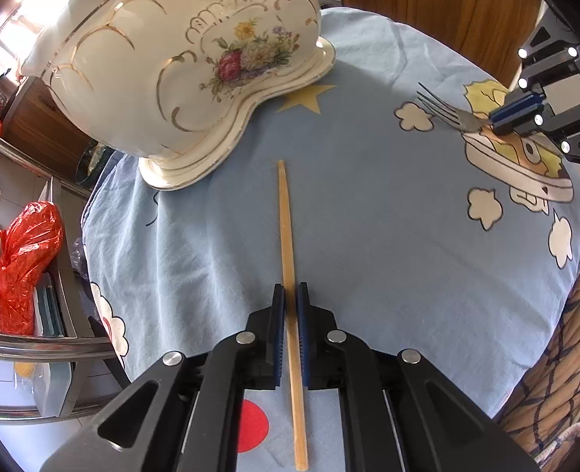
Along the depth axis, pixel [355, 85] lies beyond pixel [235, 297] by 0.028 metres.
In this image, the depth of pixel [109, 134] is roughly 0.087 metres.
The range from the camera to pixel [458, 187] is 0.118 metres.
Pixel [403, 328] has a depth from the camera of 0.107 metres.
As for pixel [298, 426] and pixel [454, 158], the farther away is pixel [454, 158].
